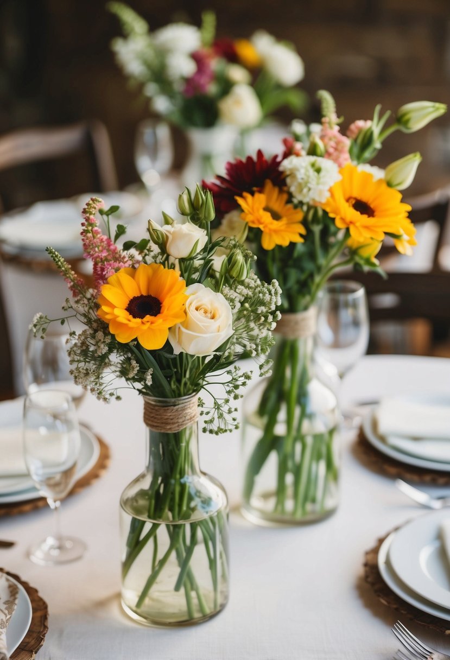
> What's the glass bud vase @ <173, 526>'s width, in mm? Roughly is fine. Spell it out.
ninety-six millimetres
> the depth at the yellow sunflower @ <369, 208>, in mm? Roughly is fine. Spell it out.
one thousand one hundred twenty-seven millimetres
> Compare the real-world size of the wine glass @ <52, 466> and the jute twine wrap @ <170, 415>. Which is larger?
the wine glass
> How long is the glass bud vase @ <173, 526> in reality, in mm? Roughly is fine. Spell it out.
two hundred six millimetres
